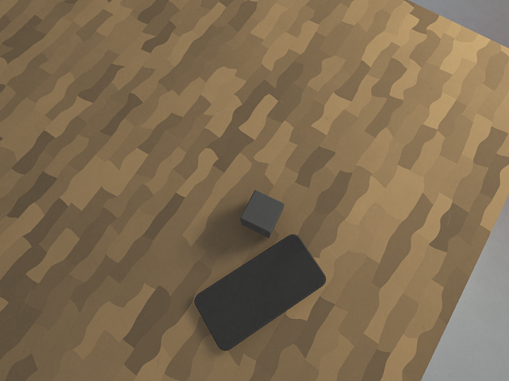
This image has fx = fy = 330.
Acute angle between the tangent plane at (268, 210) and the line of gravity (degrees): 90
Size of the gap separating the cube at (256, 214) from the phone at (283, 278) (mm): 10
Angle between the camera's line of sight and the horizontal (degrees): 73
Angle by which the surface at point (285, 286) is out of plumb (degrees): 90
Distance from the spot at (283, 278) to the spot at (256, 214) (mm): 82
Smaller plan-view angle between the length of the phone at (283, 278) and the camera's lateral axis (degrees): 32
